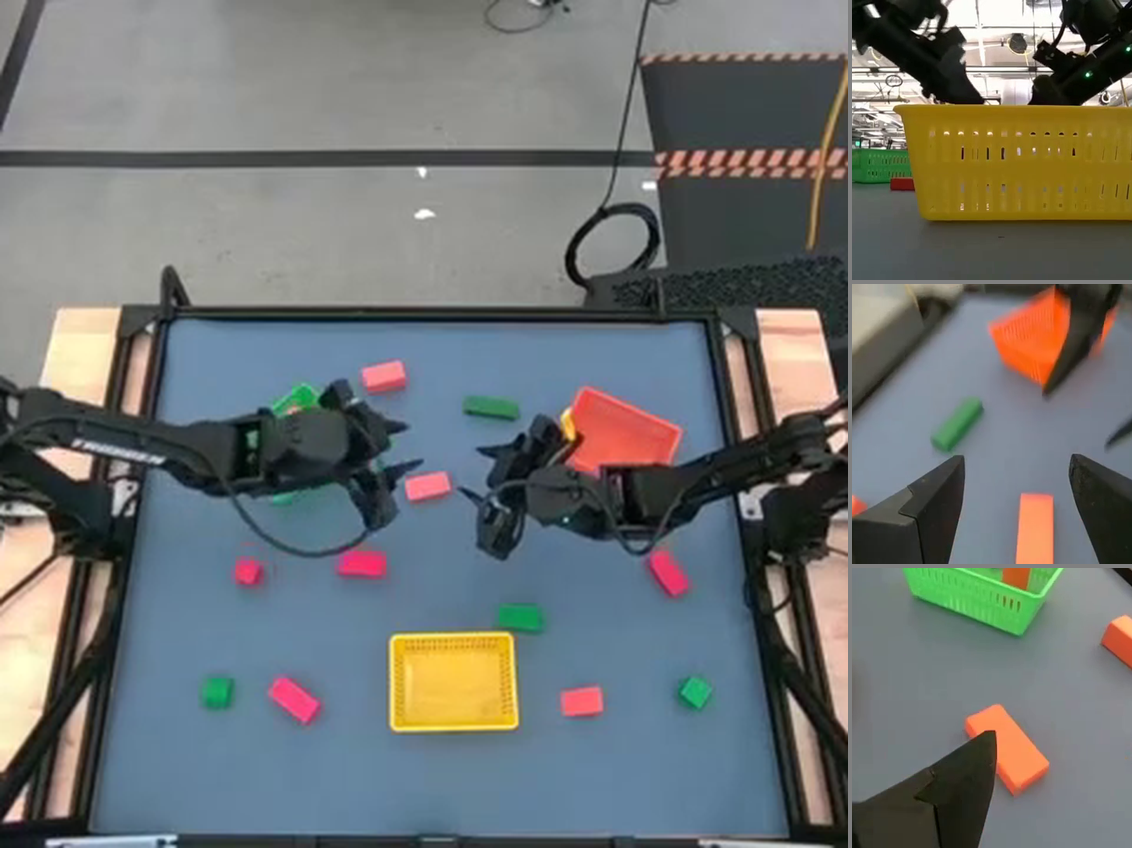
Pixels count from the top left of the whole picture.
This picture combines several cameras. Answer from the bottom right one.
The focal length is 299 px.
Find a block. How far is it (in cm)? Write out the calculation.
Position in the image: (1006, 747)
Opposite edges: (980, 711), (1032, 781)
Apparent size = sqrt((1032 - 980)^2 + (781 - 711)^2) = 87 px
Real size: about 6.2 cm
Depth = focal length * real size / apparent size = 299 * 6.2 / 87 = 21.3 cm
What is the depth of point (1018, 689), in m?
0.253
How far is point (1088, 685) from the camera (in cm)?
27.4
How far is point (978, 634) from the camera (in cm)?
28.8
